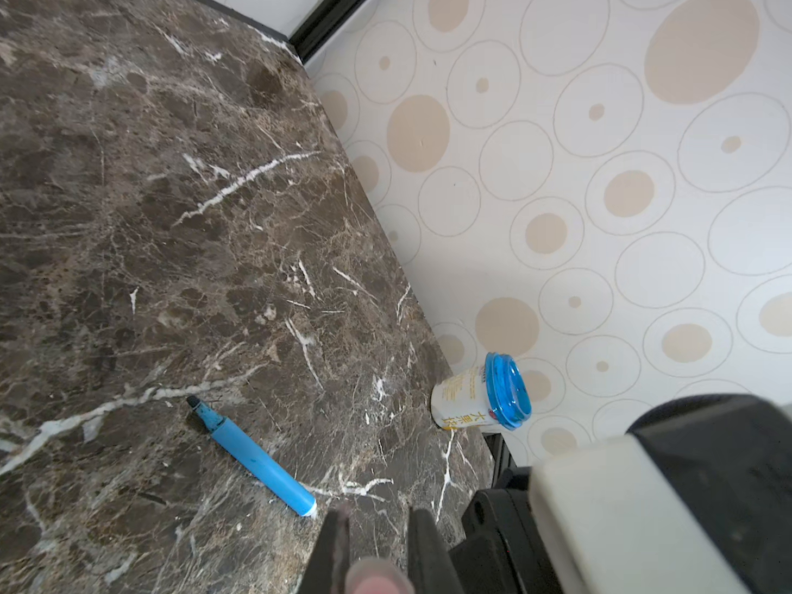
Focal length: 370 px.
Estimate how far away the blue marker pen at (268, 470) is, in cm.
26.2
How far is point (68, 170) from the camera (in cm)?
22.8
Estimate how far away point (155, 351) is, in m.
0.235
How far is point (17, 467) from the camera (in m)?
0.167
